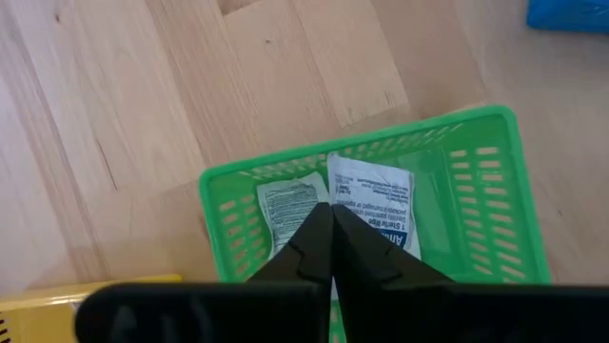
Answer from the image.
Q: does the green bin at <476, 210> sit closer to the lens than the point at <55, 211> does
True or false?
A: True
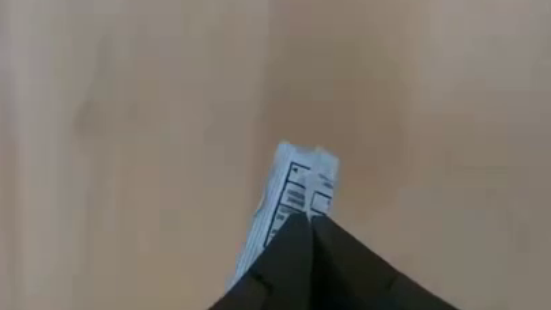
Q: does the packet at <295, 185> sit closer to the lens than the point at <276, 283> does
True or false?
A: False
